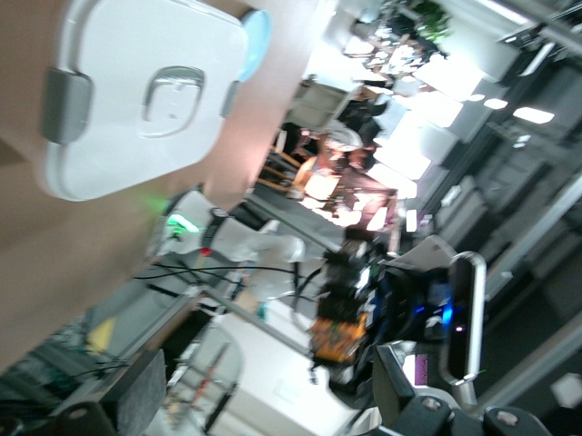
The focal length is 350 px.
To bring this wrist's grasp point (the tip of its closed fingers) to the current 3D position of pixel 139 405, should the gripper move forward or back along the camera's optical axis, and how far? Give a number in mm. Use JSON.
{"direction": "back", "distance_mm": 40}

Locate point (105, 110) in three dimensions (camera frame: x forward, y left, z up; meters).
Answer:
(0.350, 0.189, 0.112)

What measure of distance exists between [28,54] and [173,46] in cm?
14.0

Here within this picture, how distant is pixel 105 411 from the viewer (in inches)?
4.21

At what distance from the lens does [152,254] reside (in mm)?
1078

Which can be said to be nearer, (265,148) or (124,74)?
(124,74)

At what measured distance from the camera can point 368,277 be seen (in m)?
0.38

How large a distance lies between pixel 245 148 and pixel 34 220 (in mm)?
879

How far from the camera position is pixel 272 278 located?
3.386 feet

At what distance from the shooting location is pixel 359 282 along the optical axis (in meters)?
0.36

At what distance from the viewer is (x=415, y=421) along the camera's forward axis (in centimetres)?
9.6

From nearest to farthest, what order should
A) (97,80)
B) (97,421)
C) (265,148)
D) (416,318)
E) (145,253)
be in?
(97,421) < (97,80) < (416,318) < (145,253) < (265,148)

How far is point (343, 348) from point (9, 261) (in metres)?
0.55

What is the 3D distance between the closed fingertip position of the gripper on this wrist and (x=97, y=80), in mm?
302

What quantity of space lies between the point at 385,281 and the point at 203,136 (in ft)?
1.22

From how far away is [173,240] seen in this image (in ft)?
3.49

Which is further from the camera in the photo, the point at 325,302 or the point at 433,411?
the point at 325,302

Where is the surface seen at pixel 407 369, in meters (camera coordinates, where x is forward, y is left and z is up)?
(0.387, -0.126, -0.163)

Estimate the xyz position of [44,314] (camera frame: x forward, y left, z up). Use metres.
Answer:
(0.724, 0.518, -0.193)

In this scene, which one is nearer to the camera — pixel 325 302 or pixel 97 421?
pixel 97 421

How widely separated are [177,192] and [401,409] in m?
0.98

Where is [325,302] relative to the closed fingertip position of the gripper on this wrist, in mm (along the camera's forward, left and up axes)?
(200, -43, -21)

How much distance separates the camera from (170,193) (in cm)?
96.7

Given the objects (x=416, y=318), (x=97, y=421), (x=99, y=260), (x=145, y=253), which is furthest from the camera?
(x=145, y=253)

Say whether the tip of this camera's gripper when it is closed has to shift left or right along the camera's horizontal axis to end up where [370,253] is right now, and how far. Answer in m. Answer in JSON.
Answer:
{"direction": "right", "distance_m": 0.096}

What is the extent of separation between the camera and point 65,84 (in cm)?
30.1

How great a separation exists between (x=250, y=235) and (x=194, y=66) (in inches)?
26.18
